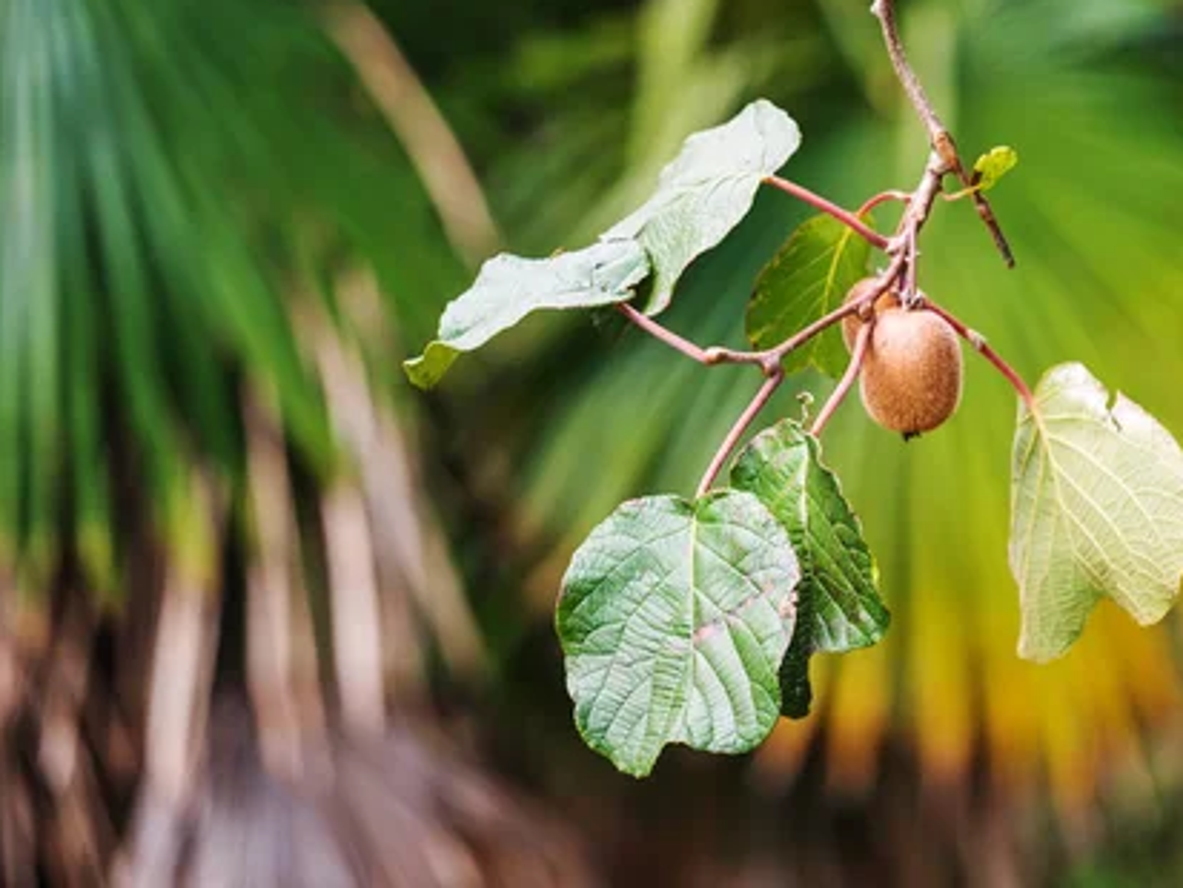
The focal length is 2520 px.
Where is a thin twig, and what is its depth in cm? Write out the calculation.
Pixel: (740, 431)
Endpoints: (694, 496), (780, 368)
Span in the image = sqrt((780 - 694)**2 + (496 - 368)**2) = 154 px
True span ~ 5.4 cm
Distance from the camera = focal length * true span / span in the image = 2520 * 5.4 / 154 = 88.4 cm
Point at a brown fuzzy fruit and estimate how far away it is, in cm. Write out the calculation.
Pixel: (912, 370)
Endpoints: (909, 436), (912, 313)
Span in the image = sqrt((912 - 909)**2 + (436 - 313)**2) = 123 px
True span ~ 4.4 cm
Distance from the camera = focal length * true span / span in the image = 2520 * 4.4 / 123 = 90.1 cm
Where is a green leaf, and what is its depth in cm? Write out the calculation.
Pixel: (1092, 511)
Endpoints: (1061, 654), (1095, 379)
Span in the image = sqrt((1095 - 1061)**2 + (654 - 379)**2) = 277 px
True span ~ 10.4 cm
Distance from the camera = focal length * true span / span in the image = 2520 * 10.4 / 277 = 94.6 cm
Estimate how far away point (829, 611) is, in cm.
91.6
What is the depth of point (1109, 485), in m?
0.932
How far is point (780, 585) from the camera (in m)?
0.881
